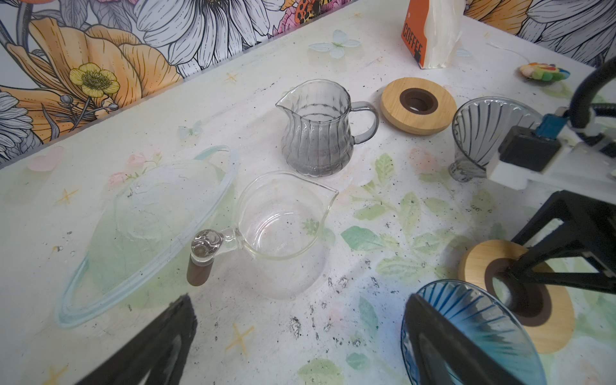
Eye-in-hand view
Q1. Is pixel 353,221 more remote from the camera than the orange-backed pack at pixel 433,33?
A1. No.

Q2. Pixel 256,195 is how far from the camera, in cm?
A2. Roughly 31.4 cm.

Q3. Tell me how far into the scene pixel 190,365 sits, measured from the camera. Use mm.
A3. Roughly 220 mm.

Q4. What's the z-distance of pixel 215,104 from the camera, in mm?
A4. Roughly 412 mm.

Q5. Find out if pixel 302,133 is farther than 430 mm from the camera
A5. No.

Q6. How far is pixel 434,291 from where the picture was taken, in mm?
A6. Roughly 182 mm.

